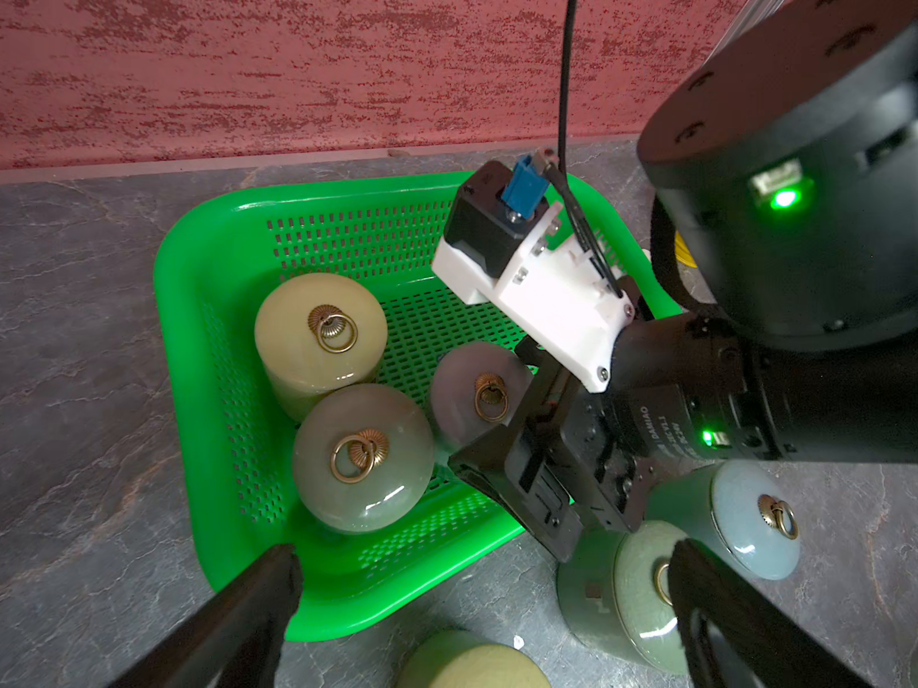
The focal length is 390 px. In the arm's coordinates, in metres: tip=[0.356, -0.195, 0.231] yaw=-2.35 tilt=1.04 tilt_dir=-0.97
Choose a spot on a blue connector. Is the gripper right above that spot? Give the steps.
Blue connector: at (525, 192)
Where the gripper would land: (411, 576)
Error right in the image ≈ 0.013 m
Error up in the image ≈ 0.115 m
Image right, in the arm's axes = (cos(yaw), sin(yaw)) = (cos(-2.35), sin(-2.35)) = (-0.703, -0.711)
Image up, in the arm's axes = (-sin(yaw), cos(yaw)) = (0.711, -0.703)
Move = error right · image right + error up · image up = 0.013 · (-0.703, -0.711) + 0.115 · (0.711, -0.703) = (0.073, -0.090) m
Target = tip + move = (0.356, -0.195) + (0.073, -0.090) = (0.429, -0.285) m
Length of the move = √(0.073² + (-0.090)²) = 0.116 m
Lined up (within 0.02 m)? 0.116 ≥ 0.02, so no
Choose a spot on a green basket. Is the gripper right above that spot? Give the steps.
Green basket: at (364, 230)
Where the gripper would land: (411, 576)
Error right in the image ≈ -0.057 m
Error up in the image ≈ 0.239 m
Image right, in the arm's axes = (cos(yaw), sin(yaw)) = (cos(-2.35), sin(-2.35)) = (-0.703, -0.711)
Image up, in the arm's axes = (-sin(yaw), cos(yaw)) = (0.711, -0.703)
Move = error right · image right + error up · image up = -0.057 · (-0.703, -0.711) + 0.239 · (0.711, -0.703) = (0.210, -0.127) m
Target = tip + move = (0.356, -0.195) + (0.210, -0.127) = (0.566, -0.322) m
Length of the move = √(0.210² + (-0.127)²) = 0.245 m
Lined up (within 0.02 m)? 0.245 ≥ 0.02, so no
